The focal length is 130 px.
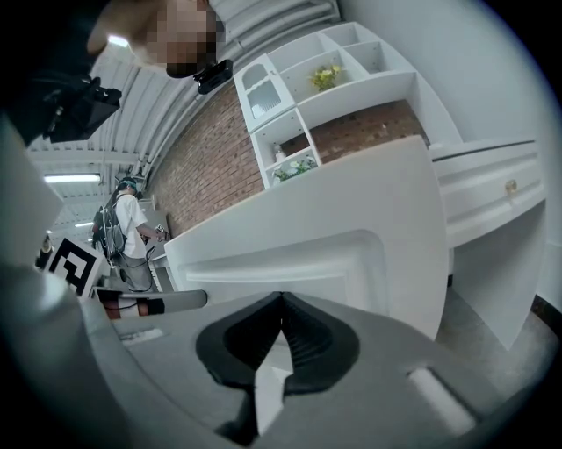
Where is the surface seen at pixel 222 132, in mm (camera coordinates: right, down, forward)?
(-610, -959, 1139)

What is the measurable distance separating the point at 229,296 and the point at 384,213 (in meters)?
0.160

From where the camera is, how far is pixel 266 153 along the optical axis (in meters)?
0.717

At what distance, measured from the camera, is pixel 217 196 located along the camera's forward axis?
1.257m

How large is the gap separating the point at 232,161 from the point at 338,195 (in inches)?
50.90

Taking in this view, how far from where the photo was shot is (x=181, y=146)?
4.906 ft

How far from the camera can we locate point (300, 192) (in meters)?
0.093

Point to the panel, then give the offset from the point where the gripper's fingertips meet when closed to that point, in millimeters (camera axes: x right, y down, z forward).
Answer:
(291, 255), offset (14, -29, -3)

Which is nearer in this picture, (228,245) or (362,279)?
(362,279)

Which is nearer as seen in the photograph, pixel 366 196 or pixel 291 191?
pixel 366 196

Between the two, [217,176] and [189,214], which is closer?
[217,176]

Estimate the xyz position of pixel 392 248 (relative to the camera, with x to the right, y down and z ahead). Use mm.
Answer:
(70, 15, 70)

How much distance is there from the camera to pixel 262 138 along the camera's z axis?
707 mm

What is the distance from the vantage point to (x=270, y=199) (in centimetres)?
10.1

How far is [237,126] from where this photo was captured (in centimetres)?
105.6

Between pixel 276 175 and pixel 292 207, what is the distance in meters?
0.429

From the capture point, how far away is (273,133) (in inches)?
27.24

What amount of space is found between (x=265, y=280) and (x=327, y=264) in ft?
0.183
